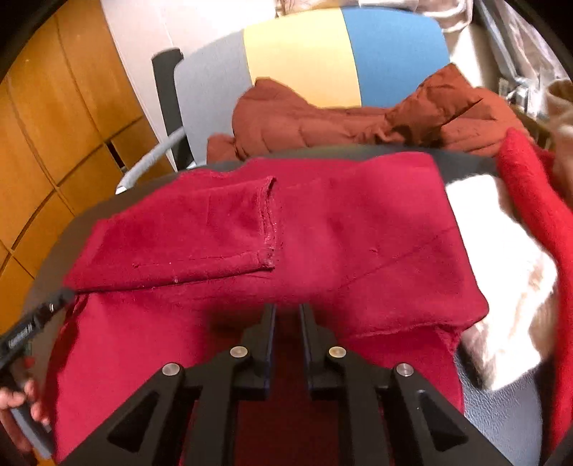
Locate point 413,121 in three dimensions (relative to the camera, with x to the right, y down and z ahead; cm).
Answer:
(18.3, -18.5, 23.7)

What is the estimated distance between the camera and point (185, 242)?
17.5 cm

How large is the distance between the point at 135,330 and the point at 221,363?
4.92 inches

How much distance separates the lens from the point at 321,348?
81 millimetres

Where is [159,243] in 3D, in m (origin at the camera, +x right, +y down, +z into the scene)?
(-0.118, -0.006, 0.183)

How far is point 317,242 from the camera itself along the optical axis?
0.499 ft

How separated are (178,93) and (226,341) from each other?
3.476 feet

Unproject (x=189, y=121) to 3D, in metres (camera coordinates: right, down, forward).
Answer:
(-0.423, -0.570, 0.790)

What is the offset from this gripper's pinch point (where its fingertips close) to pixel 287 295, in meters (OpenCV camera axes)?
(0.000, -0.008, 0.007)

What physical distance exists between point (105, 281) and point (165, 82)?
3.664 ft

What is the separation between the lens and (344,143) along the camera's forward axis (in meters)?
0.37

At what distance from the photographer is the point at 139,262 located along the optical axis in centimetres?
17.4

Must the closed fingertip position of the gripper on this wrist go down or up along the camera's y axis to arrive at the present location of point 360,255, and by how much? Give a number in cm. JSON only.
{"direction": "up", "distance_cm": 3.3}

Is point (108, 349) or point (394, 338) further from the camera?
point (108, 349)

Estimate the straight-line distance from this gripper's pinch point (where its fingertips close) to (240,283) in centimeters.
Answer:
3.9

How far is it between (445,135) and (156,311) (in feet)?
1.56

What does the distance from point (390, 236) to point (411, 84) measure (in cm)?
76.7

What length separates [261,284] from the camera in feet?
0.47

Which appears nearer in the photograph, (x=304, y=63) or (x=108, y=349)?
(x=108, y=349)

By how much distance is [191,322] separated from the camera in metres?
0.14

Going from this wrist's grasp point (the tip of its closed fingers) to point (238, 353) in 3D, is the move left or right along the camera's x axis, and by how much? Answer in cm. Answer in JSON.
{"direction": "left", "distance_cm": 1.9}

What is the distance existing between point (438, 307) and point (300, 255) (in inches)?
3.70

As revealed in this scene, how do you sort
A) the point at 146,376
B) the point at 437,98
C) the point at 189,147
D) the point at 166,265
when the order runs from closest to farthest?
the point at 146,376
the point at 166,265
the point at 437,98
the point at 189,147

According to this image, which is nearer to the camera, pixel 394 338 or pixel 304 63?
pixel 394 338

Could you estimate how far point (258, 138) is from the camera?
18.80 inches

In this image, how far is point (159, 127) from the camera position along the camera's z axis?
111.6cm

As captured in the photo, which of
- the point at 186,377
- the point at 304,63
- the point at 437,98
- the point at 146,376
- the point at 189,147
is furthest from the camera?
the point at 189,147
